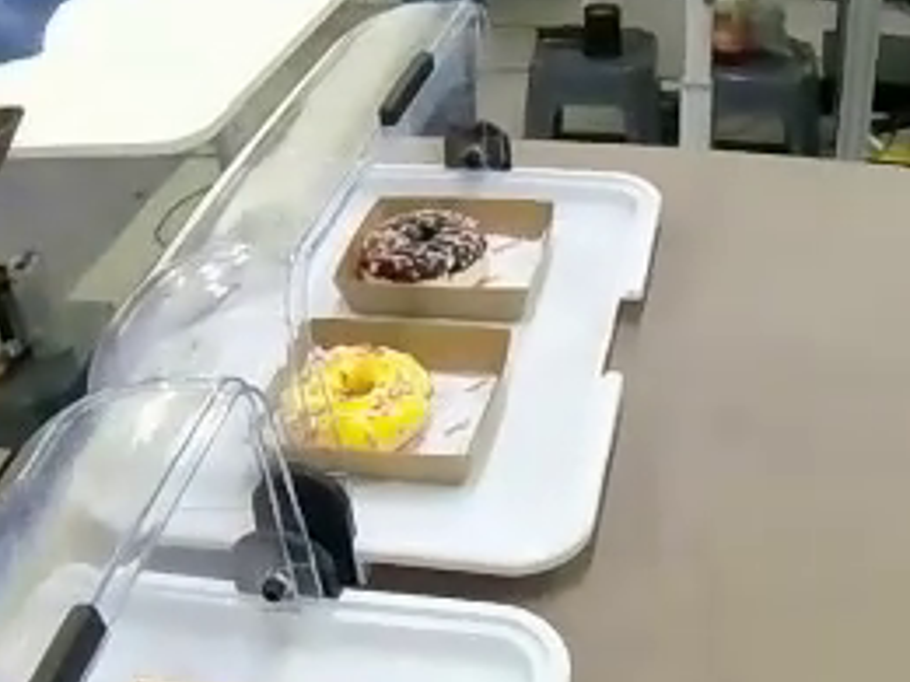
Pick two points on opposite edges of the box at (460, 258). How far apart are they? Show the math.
True span ≈ 14.7 cm
Opposite edges: (345, 254), (544, 262)
Apparent span = √((544 − 345)² + (262 − 254)²) = 199 px
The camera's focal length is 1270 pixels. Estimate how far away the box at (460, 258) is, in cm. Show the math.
Distance from the camera = focal length × true span / apparent span = 1270 × 14.7 / 199 = 93.8 cm
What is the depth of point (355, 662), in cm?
63.1
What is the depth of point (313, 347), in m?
0.797
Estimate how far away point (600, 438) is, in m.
0.745
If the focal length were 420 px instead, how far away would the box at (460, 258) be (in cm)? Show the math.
Distance from the camera = focal length × true span / apparent span = 420 × 14.7 / 199 = 31.0 cm
